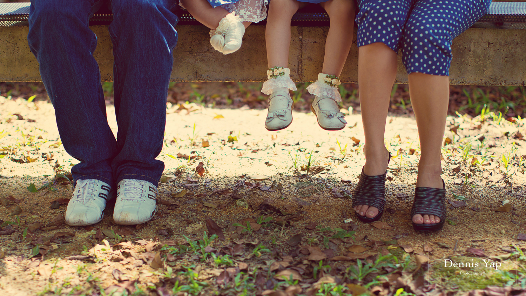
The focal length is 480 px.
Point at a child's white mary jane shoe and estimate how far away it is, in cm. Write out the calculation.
Position in the image: (328, 113)
Opposite edges: (314, 98), (341, 129)
Apparent size = √((341 - 314)² + (129 - 98)²) = 41 px
True size ≈ 10.8 cm
Depth = focal length × true size / apparent size = 480 × 10.8 / 41 = 126.4 cm
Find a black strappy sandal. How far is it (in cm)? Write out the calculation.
Position in the image: (371, 194)
Opposite edges: (364, 222), (389, 153)
Apparent size = √((389 - 364)² + (222 - 153)²) = 73 px
True size ≈ 18.1 cm
Depth = focal length × true size / apparent size = 480 × 18.1 / 73 = 119.0 cm
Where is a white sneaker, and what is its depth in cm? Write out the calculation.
Position in the image: (88, 202)
Opposite edges: (70, 225), (103, 182)
Apparent size = √((103 - 70)² + (225 - 182)²) = 54 px
True size ≈ 13.0 cm
Depth = focal length × true size / apparent size = 480 × 13.0 / 54 = 115.6 cm
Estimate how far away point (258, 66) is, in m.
1.413
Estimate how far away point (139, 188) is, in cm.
116.4
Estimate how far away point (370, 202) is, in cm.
117.4
